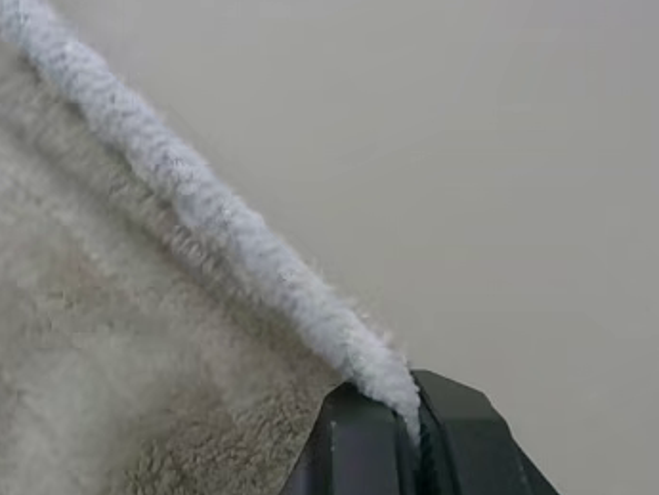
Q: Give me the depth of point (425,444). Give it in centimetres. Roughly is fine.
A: 8 centimetres
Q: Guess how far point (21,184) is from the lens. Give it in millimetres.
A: 111 millimetres
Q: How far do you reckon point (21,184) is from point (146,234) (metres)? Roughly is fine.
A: 0.02 metres
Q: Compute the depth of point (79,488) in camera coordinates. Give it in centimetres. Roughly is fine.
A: 9 centimetres
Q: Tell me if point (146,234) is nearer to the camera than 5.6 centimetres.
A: Nope
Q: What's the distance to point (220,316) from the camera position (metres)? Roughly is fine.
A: 0.10 metres
